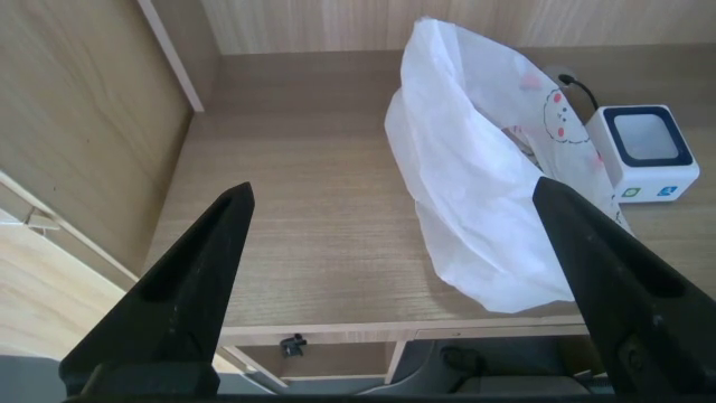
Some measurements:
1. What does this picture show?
A black two-fingered gripper is over a wooden surface that holds a crumpled white bag with printed drawings and a small white device with a dark-framed front.
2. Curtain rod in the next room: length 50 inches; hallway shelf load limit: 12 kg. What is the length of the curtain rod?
50 inches
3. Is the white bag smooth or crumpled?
Crumpled
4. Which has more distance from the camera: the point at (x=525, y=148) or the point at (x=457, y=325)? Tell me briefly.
The point at (x=525, y=148) is more distant.
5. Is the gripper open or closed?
The gripper is open.
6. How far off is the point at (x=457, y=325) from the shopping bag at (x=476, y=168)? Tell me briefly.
Just about 17.0 centimeters.
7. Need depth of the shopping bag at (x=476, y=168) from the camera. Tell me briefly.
Its depth is about 36.3 centimeters.
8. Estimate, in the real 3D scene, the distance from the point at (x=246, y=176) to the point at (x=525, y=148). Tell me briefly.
Somewhere around 38.1 centimeters.
